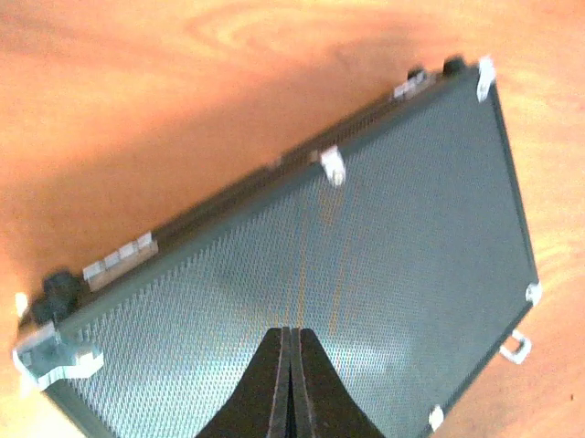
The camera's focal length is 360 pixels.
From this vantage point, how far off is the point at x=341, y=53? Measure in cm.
approximately 24.8 cm
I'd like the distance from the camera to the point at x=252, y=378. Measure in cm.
approximately 6.5 cm
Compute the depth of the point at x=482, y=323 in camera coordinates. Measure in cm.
approximately 26.2 cm
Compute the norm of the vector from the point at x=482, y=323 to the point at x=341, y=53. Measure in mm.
approximately 221 mm
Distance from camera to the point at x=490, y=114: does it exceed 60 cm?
nope
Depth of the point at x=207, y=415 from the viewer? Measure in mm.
approximately 164 mm
